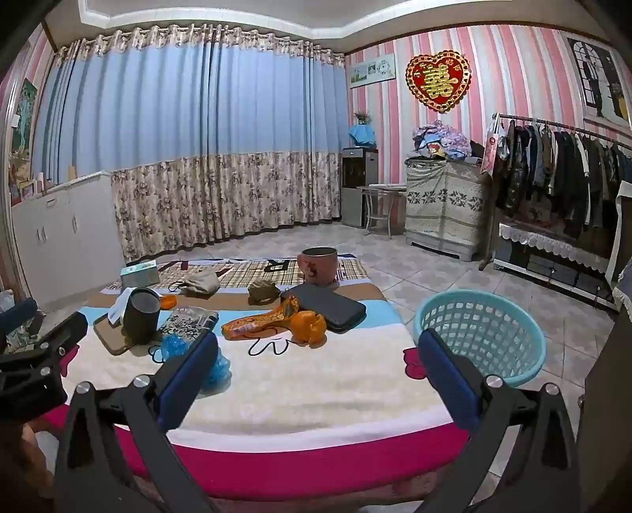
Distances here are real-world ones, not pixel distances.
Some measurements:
| dist the point at column 396, row 439 to the point at column 152, row 373 | 0.32 m |
| nearest to cam (the point at column 183, row 111|the point at column 396, row 439) | the point at column 396, row 439 |
| the point at column 410, row 211 camera range | 2.24 m |
| the point at column 352, row 233 or the point at column 152, row 373 nearer camera | the point at column 152, row 373 |
| straight-line distance the point at column 393, row 207 to the point at column 259, row 339 | 2.70 m |
| viewer distance to the point at column 259, row 339 | 0.35 m |
| measured depth of the point at column 393, row 207 | 2.75 m |
